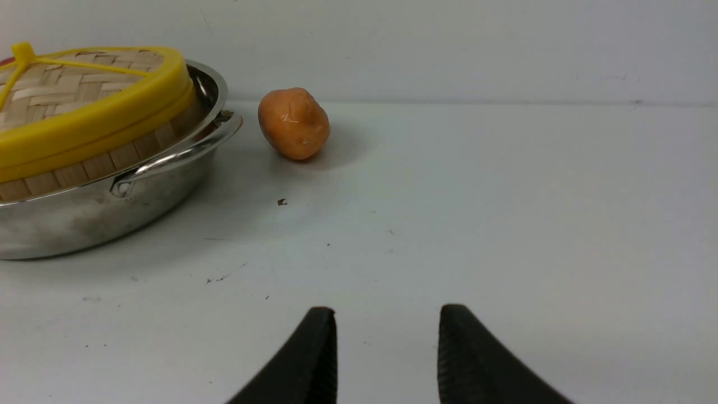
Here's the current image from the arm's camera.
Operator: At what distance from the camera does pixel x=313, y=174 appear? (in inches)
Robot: It's roughly 18.3 in from the lens.
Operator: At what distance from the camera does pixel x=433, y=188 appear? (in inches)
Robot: It's roughly 17.1 in from the lens.
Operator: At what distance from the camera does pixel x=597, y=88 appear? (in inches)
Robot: It's roughly 21.1 in from the lens.
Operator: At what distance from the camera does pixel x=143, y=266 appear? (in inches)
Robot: It's roughly 14.7 in from the lens.
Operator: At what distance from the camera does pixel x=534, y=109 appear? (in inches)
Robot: It's roughly 21.4 in from the lens.
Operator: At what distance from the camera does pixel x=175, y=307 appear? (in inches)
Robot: It's roughly 13.3 in from the lens.
